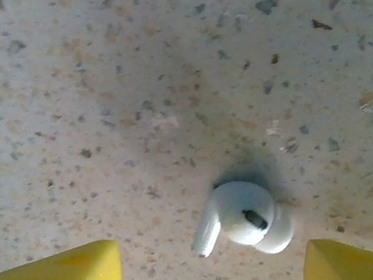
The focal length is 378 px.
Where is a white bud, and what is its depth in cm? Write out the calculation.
Position in the image: (243, 220)
Edges: (200, 219), (288, 216)
Apparent span = √((288 − 200)² + (219 − 216)²) = 88 px
True span ≈ 2.5 cm
Distance = focal length × true span ÷ apparent span = 378 × 2.5 ÷ 88 = 10.7 cm
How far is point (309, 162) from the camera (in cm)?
9.3
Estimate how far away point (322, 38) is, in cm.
7.9
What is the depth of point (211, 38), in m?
0.087
